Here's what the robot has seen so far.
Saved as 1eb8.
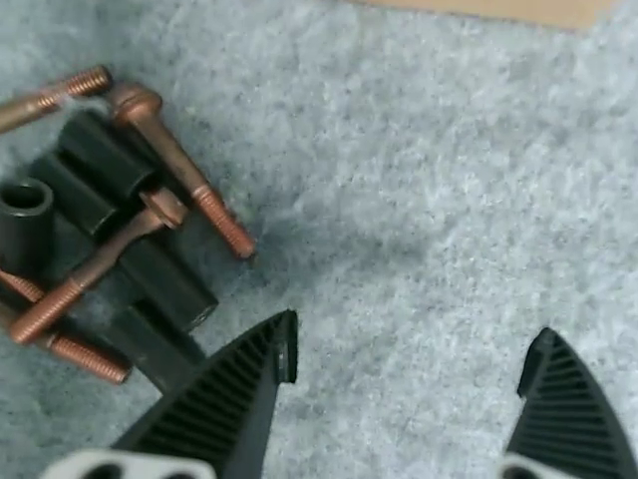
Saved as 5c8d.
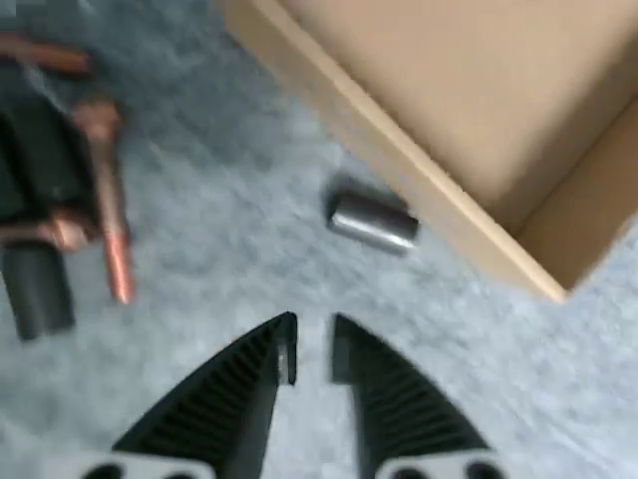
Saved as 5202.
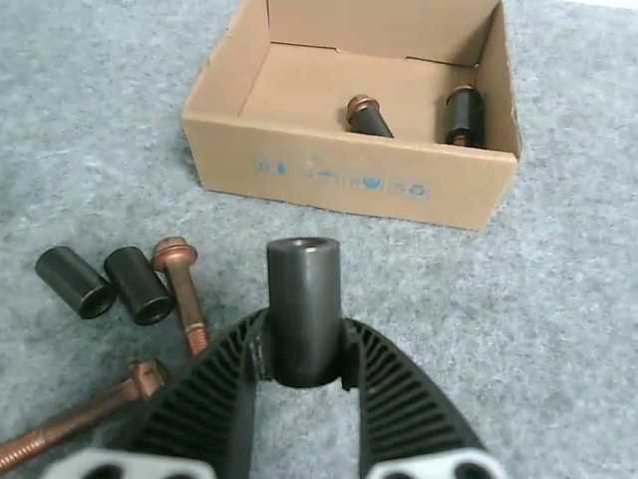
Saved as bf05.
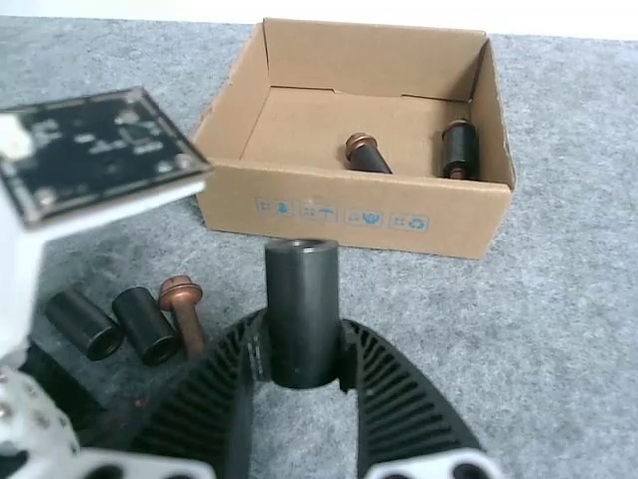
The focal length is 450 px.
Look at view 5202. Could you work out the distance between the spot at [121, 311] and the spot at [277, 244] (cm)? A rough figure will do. About 12 cm, straight-line.
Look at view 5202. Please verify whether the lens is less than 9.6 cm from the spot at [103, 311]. no
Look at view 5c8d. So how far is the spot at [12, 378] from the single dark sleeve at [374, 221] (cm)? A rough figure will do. About 15 cm apart.
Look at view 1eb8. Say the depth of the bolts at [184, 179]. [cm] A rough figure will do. That's 16 cm.
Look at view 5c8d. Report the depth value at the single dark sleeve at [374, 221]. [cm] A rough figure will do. 18 cm.
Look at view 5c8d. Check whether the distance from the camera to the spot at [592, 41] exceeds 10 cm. yes
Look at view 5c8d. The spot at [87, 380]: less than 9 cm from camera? no
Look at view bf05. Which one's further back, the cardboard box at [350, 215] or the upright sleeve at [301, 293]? Probably the cardboard box.
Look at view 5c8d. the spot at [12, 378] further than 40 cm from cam no
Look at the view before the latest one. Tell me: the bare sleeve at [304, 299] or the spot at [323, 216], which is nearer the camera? The nearer one is the bare sleeve at [304, 299].
